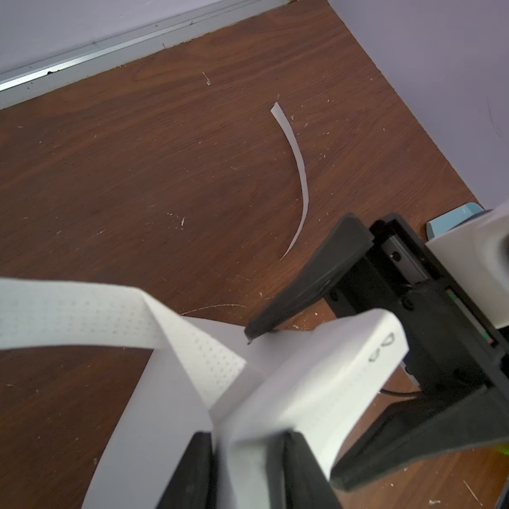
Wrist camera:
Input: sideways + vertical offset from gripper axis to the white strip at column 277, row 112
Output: The gripper should go 44 millimetres right and 98 millimetres up.
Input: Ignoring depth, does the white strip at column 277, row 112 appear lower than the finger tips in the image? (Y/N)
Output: N.
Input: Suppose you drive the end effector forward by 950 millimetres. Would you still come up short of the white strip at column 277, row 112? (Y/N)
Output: N.
